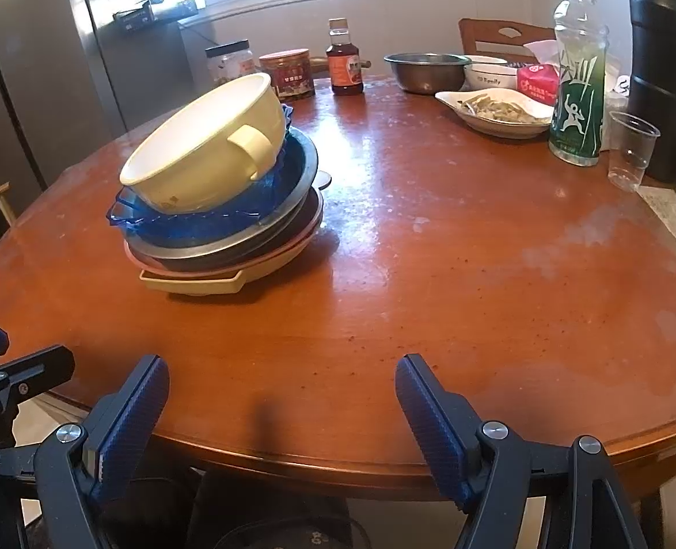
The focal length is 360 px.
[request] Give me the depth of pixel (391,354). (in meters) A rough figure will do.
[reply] 0.19 metres.
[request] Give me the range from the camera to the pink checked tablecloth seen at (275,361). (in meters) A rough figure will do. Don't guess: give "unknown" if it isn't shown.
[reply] unknown
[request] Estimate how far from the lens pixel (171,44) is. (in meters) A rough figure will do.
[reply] 1.12 metres.
